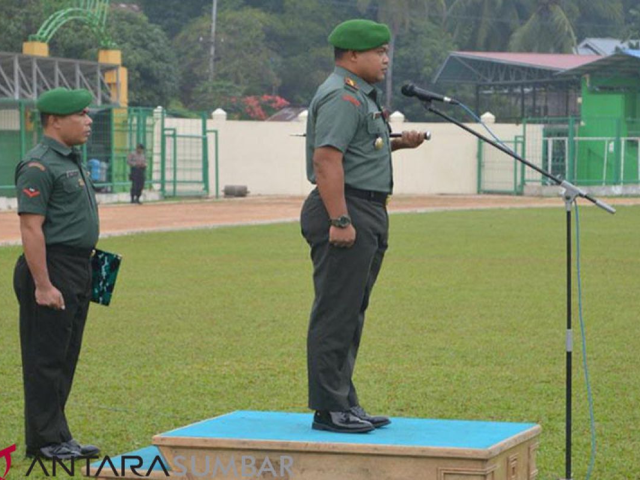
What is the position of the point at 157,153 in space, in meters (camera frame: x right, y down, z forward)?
(-4.64, -2.47, 38.95)

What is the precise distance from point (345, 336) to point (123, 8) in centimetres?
5725

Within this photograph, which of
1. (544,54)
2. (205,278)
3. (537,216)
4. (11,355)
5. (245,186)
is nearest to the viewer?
(11,355)

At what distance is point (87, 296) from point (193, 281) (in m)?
9.28

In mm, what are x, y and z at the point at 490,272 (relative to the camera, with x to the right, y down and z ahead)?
(2174, 416, 17385)

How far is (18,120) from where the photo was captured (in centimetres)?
3250

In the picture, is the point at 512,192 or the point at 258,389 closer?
the point at 258,389

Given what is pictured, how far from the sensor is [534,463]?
6243 mm

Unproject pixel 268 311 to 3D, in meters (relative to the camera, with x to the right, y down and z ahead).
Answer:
(-0.51, 0.71, 13.45)

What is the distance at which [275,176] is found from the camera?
43338mm

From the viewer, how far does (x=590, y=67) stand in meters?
45.8

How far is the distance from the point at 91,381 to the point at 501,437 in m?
4.16

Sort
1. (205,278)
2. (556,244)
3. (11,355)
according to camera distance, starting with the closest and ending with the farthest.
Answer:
(11,355)
(205,278)
(556,244)

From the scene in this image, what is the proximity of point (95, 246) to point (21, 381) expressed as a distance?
8.08ft

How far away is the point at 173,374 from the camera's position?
31.6 feet

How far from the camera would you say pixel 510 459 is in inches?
229

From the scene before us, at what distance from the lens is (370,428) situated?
20.4 ft

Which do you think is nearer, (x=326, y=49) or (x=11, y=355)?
(x=11, y=355)

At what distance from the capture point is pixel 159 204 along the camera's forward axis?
116 ft

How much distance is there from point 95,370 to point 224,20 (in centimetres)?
5230

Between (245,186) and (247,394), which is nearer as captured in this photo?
(247,394)

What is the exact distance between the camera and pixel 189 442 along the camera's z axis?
586 centimetres

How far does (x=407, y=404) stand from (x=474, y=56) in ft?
148
